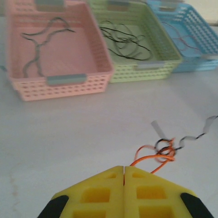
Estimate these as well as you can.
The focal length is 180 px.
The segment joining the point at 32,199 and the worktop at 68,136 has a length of 5.0 inches.
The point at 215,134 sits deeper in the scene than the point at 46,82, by 4.0 inches.
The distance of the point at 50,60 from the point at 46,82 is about 6.1 inches.
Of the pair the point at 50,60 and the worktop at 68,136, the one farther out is the point at 50,60.
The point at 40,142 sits 14.4 inches from the camera.
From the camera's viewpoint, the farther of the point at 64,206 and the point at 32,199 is the point at 32,199.
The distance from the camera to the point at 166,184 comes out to 2.7 inches.
